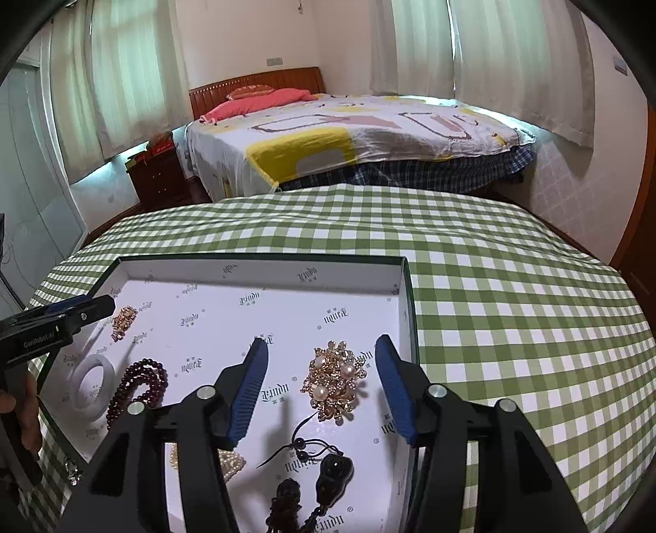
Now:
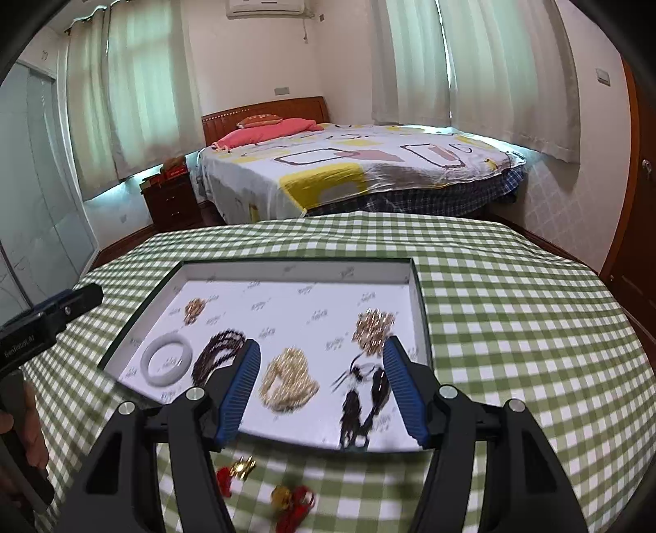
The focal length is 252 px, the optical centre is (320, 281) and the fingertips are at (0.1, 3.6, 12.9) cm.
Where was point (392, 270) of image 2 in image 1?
[374, 274]
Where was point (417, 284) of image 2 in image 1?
[408, 292]
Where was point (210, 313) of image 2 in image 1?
[138, 328]
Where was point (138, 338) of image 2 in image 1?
[72, 355]
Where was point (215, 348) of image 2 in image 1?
[133, 382]
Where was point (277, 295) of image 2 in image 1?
[214, 305]
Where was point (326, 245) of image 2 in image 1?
[287, 231]
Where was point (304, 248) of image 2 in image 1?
[259, 235]
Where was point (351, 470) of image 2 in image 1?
out of view
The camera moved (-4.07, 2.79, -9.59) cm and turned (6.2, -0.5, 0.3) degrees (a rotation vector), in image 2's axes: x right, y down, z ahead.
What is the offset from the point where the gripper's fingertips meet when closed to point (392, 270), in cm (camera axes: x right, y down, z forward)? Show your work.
Match in image 1: (374, 274)
Lens distortion: small
With the camera's turn undone = (374, 274) rotated by (-6.2, 0.5, -0.3) degrees = (376, 301)
Parallax in y = 301 - 270 = 31 px
Pixels from centre = 301 - 281 = 20 px
Depth = (focal length · move down - pixels from centre · move ahead) / parallax = (252 · 2.79 - 20 · (-9.59)) / 31 = (703.08 - (-191.8)) / 31 = 894.88 / 31 = 28.9 cm
Right of the camera ≈ 8.6 cm
Down from the camera ≈ -1.4 cm
Offset = (right, down, depth) - fingertips = (8.6, -1.4, 28.9) - (0.1, 3.6, 12.9) = (8.5, -5.0, 16.0) cm
Would the fingertips close on that exact spot? no
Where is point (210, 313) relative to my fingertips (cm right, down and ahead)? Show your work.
Match in image 1: (138, 328)
Lens distortion: too large to triangulate
Estimated depth ≈ 29.0 cm
Right of the camera ≈ -13.6 cm
Down from the camera ≈ 3.9 cm
Offset = (right, down, depth) - fingertips = (-13.6, 3.9, 29.0) - (0.1, 3.6, 12.9) = (-13.7, 0.3, 16.1) cm
Would the fingertips close on that exact spot? no
